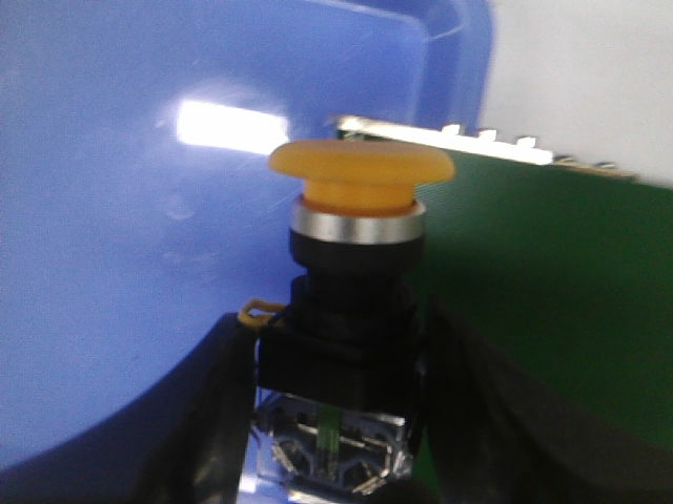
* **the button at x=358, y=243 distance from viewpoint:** 0.101m
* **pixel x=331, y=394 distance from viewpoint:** 0.106m
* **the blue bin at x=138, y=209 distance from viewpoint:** 0.260m
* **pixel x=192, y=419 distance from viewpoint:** 0.079m
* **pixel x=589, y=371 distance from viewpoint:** 0.202m
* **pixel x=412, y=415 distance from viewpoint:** 0.113m
